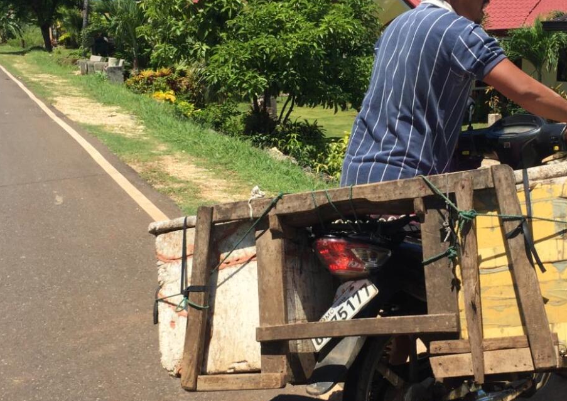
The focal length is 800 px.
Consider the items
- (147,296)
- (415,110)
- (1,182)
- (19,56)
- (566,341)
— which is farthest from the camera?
(19,56)

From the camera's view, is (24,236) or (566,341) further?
(24,236)

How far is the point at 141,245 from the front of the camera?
7431 millimetres

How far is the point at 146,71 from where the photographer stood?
919 inches

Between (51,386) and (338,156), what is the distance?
9526mm

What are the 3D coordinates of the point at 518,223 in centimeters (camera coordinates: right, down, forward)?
(87, 8, 292)

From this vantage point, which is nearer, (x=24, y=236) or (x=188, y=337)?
(x=188, y=337)

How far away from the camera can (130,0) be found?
2551cm

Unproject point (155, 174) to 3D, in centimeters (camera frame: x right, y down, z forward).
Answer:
(-164, -34, 1049)

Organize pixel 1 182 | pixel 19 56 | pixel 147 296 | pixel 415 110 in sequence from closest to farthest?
1. pixel 415 110
2. pixel 147 296
3. pixel 1 182
4. pixel 19 56

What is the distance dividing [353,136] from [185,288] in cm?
101

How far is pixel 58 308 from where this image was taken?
19.5 ft

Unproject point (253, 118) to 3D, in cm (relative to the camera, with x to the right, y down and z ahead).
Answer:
(-57, -157, 1545)

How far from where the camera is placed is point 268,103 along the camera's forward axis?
15439 mm

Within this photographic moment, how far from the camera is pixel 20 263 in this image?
6979 mm

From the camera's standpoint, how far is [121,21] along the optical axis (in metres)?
25.6

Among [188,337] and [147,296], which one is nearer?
[188,337]

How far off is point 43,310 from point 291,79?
8307 millimetres

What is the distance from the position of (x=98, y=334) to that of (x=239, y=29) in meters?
9.23

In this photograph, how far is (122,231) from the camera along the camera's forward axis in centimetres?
788

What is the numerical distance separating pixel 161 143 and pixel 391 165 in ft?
32.5

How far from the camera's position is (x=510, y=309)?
2957 mm

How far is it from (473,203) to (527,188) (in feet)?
0.70
